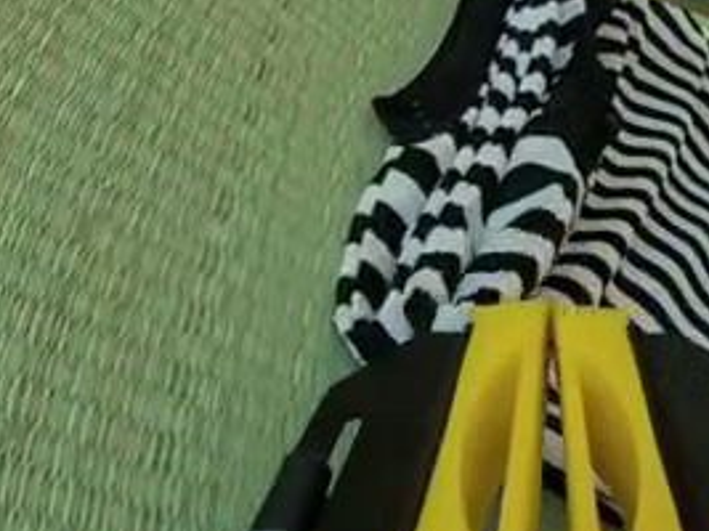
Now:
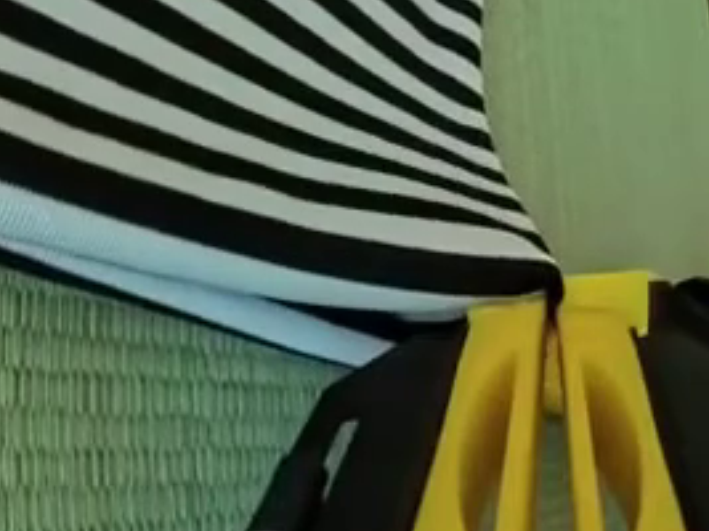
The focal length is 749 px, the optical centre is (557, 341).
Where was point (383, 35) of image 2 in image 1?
out of view
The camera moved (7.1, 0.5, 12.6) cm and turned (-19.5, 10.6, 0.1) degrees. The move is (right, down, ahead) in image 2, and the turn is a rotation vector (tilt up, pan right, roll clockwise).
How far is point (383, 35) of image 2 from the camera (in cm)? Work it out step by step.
Match in image 1: out of view, so can't triangulate
Depth by eye ≈ 21.6 cm
